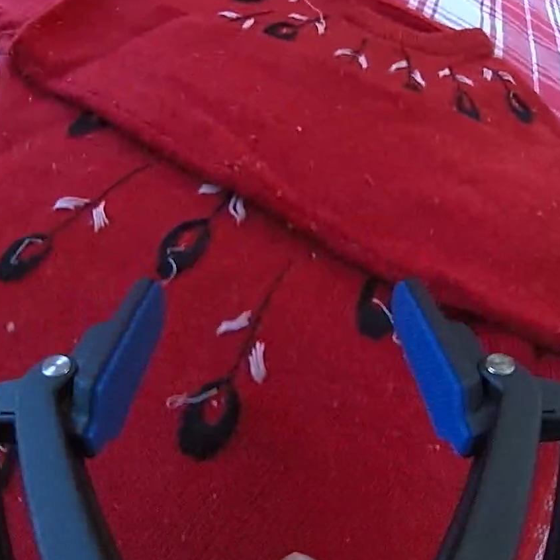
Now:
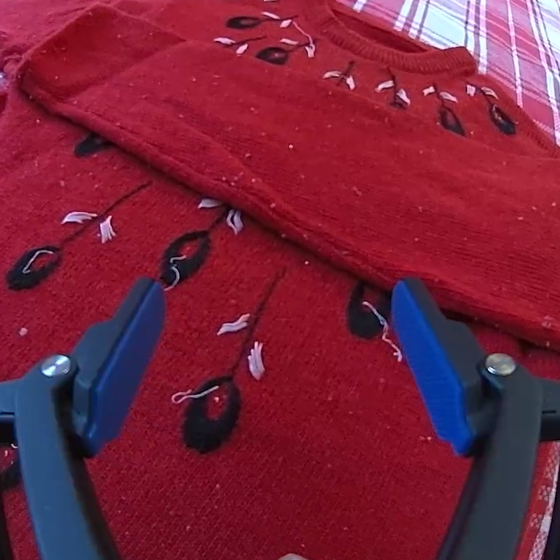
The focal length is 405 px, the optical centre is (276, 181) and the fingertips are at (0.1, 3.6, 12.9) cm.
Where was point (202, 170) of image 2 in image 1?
[203, 153]
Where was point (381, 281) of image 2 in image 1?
[393, 278]
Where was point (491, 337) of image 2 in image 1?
[506, 341]
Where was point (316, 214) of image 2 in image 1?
[324, 204]
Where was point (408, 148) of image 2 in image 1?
[422, 134]
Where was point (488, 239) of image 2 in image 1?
[504, 235]
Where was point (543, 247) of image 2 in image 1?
out of view
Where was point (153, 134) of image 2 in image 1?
[152, 113]
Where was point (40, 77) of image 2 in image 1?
[34, 53]
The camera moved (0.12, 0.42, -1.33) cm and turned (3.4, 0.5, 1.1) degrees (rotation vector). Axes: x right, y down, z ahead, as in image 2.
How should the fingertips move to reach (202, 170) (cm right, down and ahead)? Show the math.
Same point in image 1: (203, 153)
Lens distortion: small
With the camera's turn undone = (203, 153) rotated by (-3.4, -0.5, -1.1) degrees = (199, 178)
Shift in y = 178 - 170 = 8 px, too small to triangulate
Estimated depth ≈ 18.9 cm
Right of the camera = (x - centre x) × depth / focal length = (202 - 276) × 18.9 / 405 = -3.5 cm
Down from the camera = (y - centre y) × depth / focal length = (170 - 181) × 18.9 / 405 = -0.5 cm
From the fingertips = (right, down, depth) - fingertips = (-3.5, -0.5, 18.9) - (0.1, 3.6, 12.9) = (-3.6, -4.1, 6.0) cm
Between the fingers? no
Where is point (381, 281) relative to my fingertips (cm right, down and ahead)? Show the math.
Same point in image 1: (393, 278)
Lens distortion: small
With the camera's turn undone = (393, 278) rotated by (-3.4, -0.5, -1.1) degrees = (393, 301)
Shift in y = 301 - 281 = 20 px
Pixels from centre = 301 - 181 = 120 px
Depth = (focal length × move down - pixels from centre × move ahead) / shift = (405 × 0.42 - 120 × (-1.33)) / 20 = (170.1 - (-159.6)) / 20 = 329.7 / 20 = 16.5 cm
Right of the camera ≈ 4.5 cm
Down from the camera ≈ 4.3 cm
From the fingertips = (right, down, depth) - fingertips = (4.5, 4.3, 16.5) - (0.1, 3.6, 12.9) = (4.4, 0.7, 3.6) cm
Between the fingers? no
